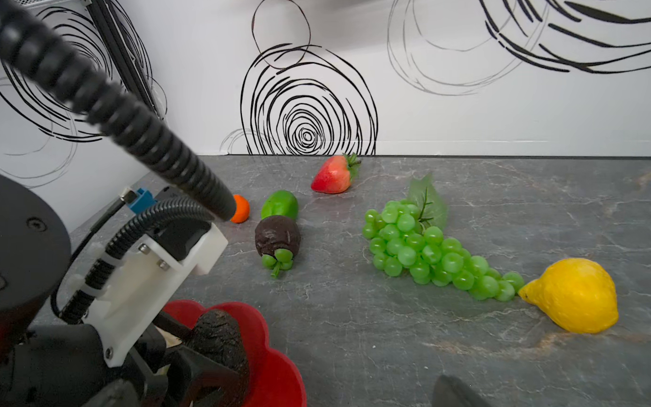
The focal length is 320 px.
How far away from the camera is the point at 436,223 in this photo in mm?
383

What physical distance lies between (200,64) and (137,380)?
692 millimetres

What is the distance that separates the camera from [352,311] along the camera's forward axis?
0.342m

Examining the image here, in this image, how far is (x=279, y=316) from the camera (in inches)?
13.77

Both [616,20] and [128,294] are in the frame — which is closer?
[128,294]

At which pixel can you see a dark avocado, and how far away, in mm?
(220,340), 233 mm

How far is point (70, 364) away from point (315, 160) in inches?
20.60

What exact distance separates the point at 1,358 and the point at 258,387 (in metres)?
0.207

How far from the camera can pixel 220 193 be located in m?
0.094

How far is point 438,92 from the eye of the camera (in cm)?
54.9

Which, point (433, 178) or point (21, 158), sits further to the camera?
point (21, 158)

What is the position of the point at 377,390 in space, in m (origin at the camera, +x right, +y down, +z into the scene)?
(0.043, 0.152, 0.276)

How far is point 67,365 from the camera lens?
13.5 centimetres

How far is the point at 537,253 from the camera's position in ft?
1.214

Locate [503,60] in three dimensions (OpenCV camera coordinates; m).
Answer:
(0.249, -0.191, 0.498)

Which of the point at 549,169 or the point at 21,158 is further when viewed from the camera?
the point at 21,158

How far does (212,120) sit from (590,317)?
743 millimetres

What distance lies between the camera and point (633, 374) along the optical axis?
26.8 cm
